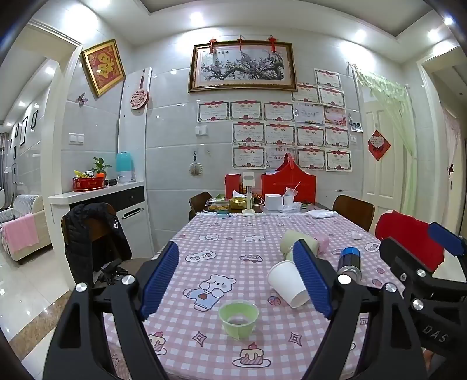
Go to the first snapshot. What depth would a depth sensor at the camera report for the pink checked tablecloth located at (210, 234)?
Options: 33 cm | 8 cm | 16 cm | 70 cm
70 cm
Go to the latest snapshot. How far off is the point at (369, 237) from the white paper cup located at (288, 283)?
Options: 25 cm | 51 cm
51 cm
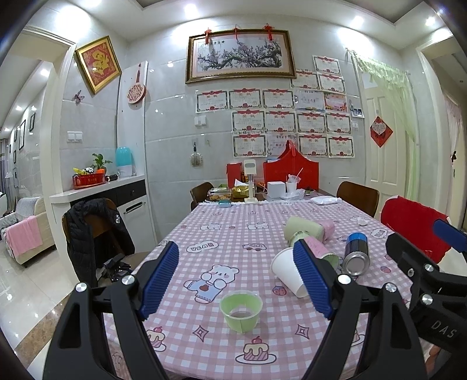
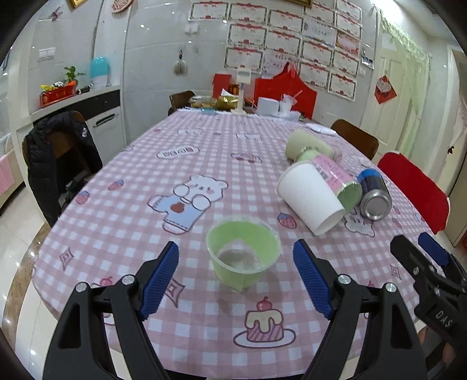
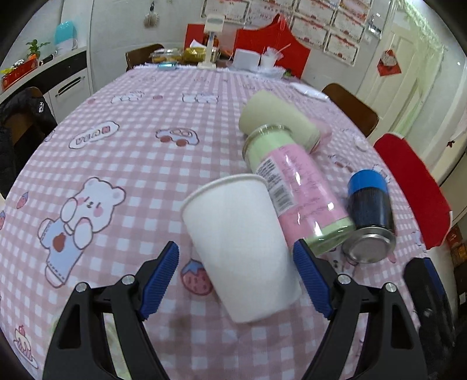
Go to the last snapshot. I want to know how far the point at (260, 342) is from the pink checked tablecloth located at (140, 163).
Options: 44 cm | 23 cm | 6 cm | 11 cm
23 cm
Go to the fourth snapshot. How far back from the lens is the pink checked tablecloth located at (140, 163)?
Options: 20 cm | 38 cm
20 cm
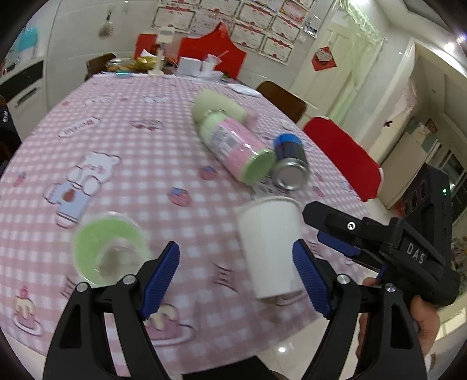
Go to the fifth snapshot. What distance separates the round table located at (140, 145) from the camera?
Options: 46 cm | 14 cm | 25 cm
25 cm
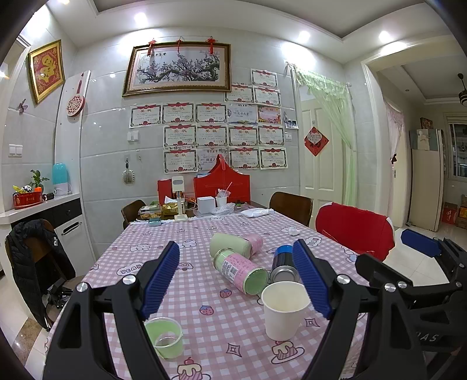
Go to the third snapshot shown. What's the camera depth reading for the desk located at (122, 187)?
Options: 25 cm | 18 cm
25 cm
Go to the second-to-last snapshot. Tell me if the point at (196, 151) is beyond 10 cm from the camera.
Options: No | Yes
Yes
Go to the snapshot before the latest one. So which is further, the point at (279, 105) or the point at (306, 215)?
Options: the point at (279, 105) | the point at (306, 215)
the point at (279, 105)
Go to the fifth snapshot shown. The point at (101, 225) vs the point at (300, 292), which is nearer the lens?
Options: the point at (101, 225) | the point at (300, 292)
the point at (101, 225)
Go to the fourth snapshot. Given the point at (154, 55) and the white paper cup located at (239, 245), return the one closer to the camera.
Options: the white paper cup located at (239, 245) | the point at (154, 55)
the white paper cup located at (239, 245)
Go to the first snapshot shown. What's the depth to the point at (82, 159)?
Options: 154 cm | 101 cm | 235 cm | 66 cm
101 cm
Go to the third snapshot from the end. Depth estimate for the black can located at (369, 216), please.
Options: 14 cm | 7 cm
14 cm
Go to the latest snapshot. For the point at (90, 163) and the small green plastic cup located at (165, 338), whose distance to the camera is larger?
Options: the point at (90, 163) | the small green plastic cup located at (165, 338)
the point at (90, 163)
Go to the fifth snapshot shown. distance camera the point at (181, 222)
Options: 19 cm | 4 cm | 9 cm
19 cm
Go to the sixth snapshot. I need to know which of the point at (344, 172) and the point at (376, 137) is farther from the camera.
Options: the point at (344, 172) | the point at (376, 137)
the point at (344, 172)
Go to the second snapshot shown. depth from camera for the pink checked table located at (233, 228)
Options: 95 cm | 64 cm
64 cm
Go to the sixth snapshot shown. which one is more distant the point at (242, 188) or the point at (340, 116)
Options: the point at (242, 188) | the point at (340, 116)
the point at (340, 116)
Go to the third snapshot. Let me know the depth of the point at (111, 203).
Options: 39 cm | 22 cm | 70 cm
22 cm
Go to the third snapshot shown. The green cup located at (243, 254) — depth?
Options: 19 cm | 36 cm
19 cm
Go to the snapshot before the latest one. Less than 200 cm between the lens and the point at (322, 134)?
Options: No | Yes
Yes
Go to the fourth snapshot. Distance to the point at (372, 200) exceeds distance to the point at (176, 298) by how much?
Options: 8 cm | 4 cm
4 cm
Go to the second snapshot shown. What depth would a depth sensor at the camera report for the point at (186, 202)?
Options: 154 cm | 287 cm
154 cm
